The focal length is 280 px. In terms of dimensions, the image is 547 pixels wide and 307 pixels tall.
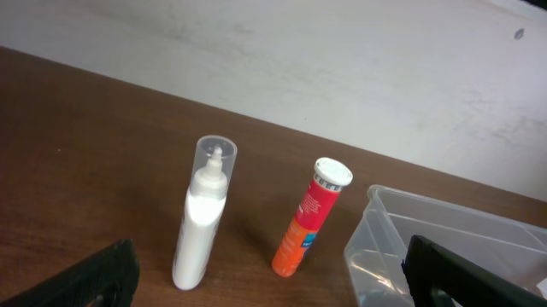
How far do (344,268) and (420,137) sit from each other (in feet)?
1.53

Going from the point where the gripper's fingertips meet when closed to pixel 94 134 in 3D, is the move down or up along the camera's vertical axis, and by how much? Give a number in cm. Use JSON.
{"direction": "up", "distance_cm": 6.2}

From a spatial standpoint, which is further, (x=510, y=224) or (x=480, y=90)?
(x=480, y=90)

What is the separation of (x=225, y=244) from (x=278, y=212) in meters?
0.10

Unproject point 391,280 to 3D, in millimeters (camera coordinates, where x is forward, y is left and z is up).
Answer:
(257, -109, -119)

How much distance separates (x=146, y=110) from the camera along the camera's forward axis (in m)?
0.50

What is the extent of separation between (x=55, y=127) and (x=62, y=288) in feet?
1.35

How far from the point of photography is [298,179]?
46.9cm

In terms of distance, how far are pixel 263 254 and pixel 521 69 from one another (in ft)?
2.25

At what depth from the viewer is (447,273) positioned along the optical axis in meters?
0.07

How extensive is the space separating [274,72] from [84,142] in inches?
14.36

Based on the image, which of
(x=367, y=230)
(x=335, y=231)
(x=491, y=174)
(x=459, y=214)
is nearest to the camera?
(x=367, y=230)

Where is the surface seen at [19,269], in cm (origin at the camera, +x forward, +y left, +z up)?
(22.0, 20.4, -9.2)

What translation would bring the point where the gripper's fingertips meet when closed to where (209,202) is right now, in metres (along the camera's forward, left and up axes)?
(0.106, 0.046, -0.001)

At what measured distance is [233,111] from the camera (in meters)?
0.62

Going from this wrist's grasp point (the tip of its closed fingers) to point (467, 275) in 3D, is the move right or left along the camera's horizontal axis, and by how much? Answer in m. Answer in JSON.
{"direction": "right", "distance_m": 0.048}

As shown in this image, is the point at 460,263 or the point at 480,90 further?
the point at 480,90

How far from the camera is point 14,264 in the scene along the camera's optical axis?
0.22 meters

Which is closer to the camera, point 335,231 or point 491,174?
point 335,231

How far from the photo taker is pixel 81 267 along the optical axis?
0.07 m

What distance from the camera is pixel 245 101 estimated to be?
606mm

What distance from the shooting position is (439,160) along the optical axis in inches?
27.81

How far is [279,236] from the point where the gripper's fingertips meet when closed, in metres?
0.26

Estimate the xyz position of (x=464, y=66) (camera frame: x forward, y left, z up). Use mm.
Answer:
(587, -406, 189)

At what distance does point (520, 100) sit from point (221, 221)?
0.73 meters

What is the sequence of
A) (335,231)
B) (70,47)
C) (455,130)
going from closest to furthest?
(335,231)
(70,47)
(455,130)

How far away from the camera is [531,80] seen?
0.61 metres
